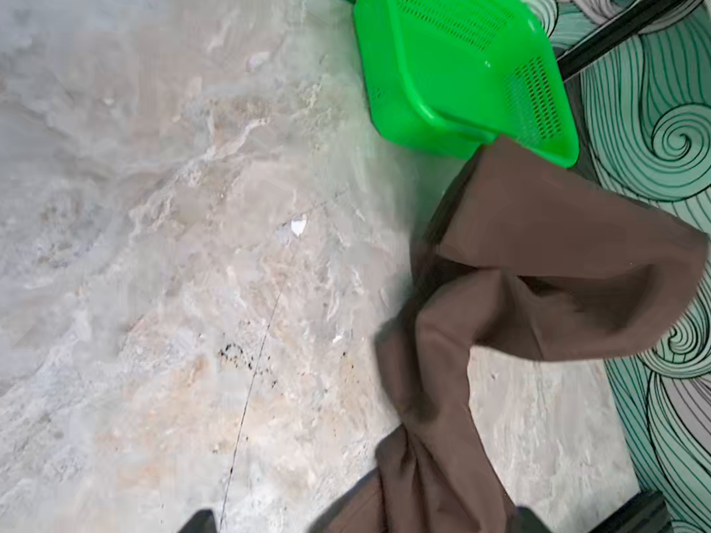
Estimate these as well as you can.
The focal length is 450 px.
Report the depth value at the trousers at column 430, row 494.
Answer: That's 40.9 centimetres.
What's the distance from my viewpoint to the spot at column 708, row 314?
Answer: I'd say 70.4 centimetres.
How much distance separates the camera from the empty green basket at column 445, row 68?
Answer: I'd say 69.3 centimetres.
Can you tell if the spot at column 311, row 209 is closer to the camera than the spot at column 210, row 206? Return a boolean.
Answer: False
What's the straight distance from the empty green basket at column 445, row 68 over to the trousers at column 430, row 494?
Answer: Somewhere around 56.4 centimetres.
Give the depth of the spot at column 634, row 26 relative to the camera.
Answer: Somewhere near 77.0 centimetres.
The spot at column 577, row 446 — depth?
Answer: It's about 63.8 centimetres away.
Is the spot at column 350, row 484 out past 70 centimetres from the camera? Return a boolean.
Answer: False
